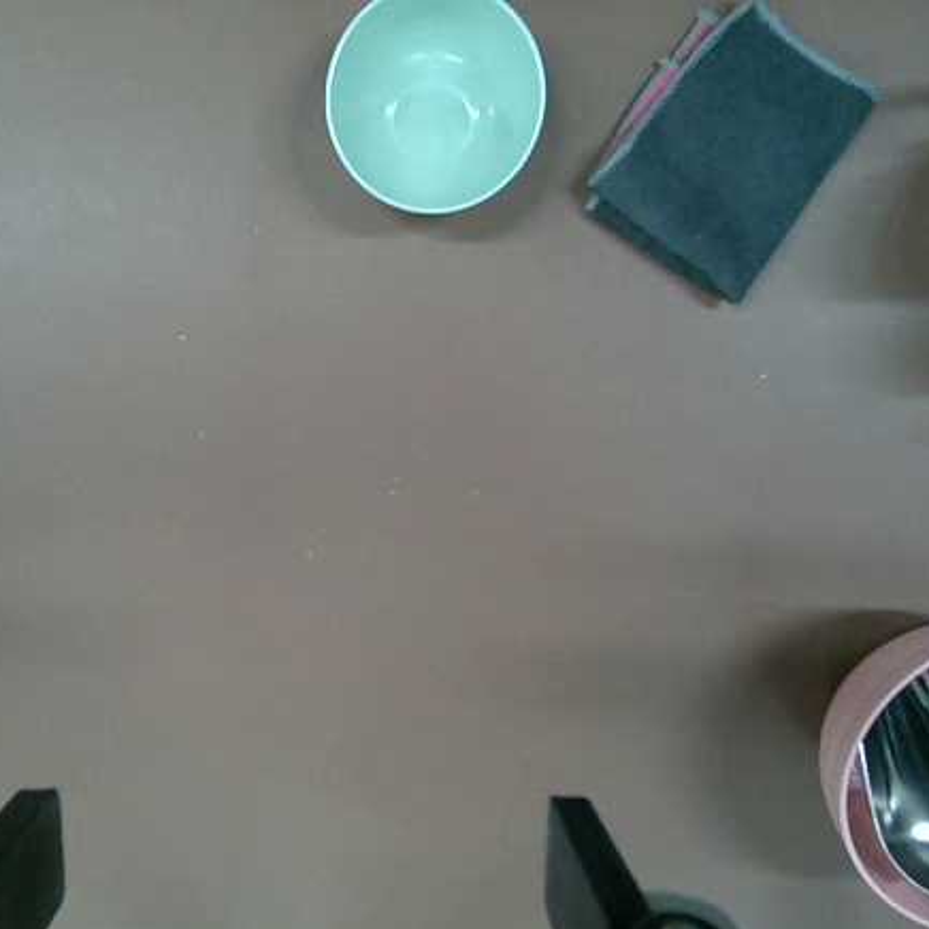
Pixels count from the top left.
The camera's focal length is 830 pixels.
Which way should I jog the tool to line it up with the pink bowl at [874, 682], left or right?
right
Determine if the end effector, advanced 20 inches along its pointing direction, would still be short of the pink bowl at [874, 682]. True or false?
false
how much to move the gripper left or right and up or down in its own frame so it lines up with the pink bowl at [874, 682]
right: 12.4 inches / down: 3.0 inches
